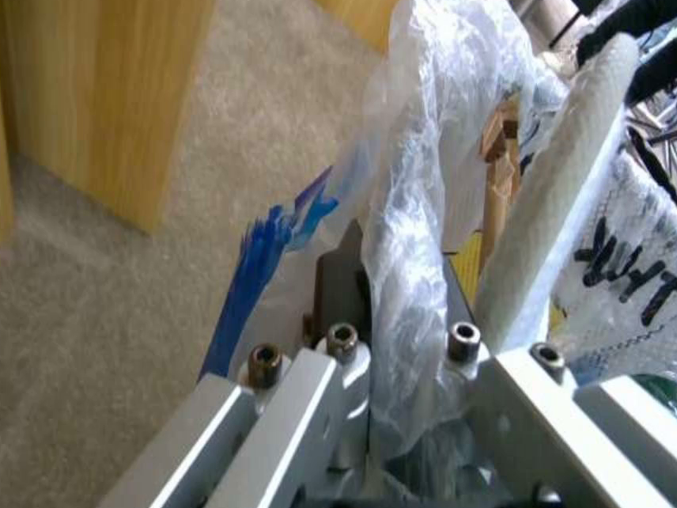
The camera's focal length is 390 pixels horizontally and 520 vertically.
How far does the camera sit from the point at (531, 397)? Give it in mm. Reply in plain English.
I'd say 72 millimeters.
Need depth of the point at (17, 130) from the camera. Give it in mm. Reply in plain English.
Somewhere near 431 millimeters.
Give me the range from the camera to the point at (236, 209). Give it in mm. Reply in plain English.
593 millimeters or so.
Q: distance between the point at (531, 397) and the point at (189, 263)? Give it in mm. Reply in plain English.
approx 511 millimeters
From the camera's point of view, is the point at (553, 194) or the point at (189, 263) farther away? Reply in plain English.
Probably the point at (189, 263).
